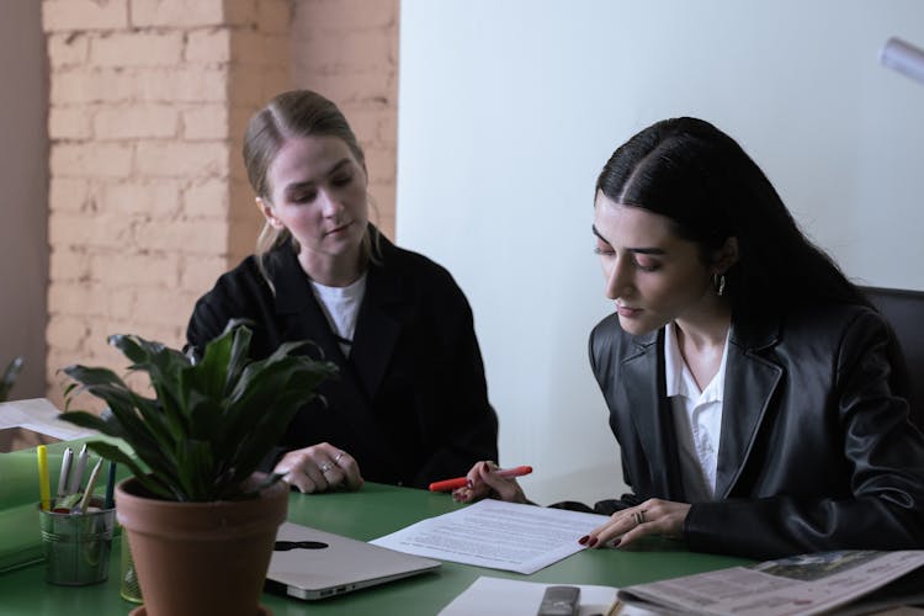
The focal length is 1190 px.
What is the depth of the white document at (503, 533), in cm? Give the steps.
Edges: (370, 542), (607, 518)
True span parallel to the image plane ≈ 29.9 cm
Span in the image = √((607 - 370)² + (542 - 518)²) = 238 px
Distance = focal length · true span / span in the image = 1190 · 29.9 / 238 = 149.5 cm
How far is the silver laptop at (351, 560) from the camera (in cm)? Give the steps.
Edges: (281, 526), (438, 568)
True span parallel to the image plane ≈ 18.0 cm
Span in the image = √((438 - 281)² + (568 - 526)²) = 163 px
Distance = focal length · true span / span in the image = 1190 · 18.0 / 163 = 131.4 cm
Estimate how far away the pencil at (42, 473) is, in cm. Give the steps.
Edges: (41, 444), (46, 511)
True span parallel to the image plane ≈ 7.4 cm
Span in the image = √((46 - 41)² + (511 - 444)²) = 67 px
Distance = focal length · true span / span in the image = 1190 · 7.4 / 67 = 131.4 cm
